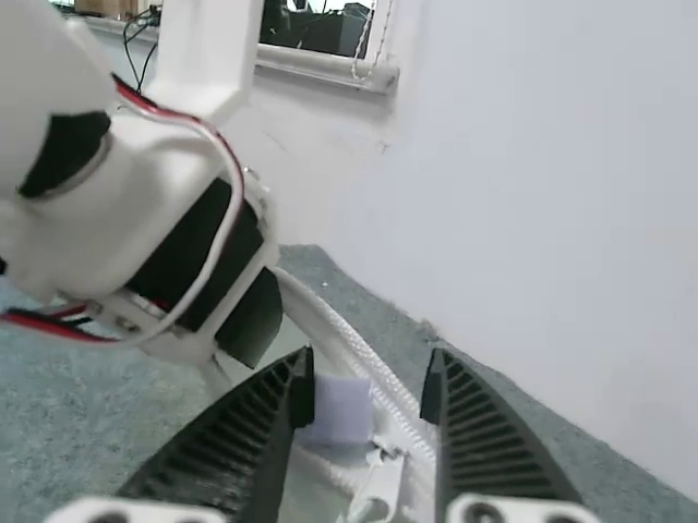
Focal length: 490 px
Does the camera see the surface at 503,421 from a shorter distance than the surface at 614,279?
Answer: Yes.
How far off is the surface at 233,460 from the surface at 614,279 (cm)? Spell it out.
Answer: Forty-three centimetres.
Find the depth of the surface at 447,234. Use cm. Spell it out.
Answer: Fifty-eight centimetres.
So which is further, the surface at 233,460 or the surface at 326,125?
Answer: The surface at 326,125.
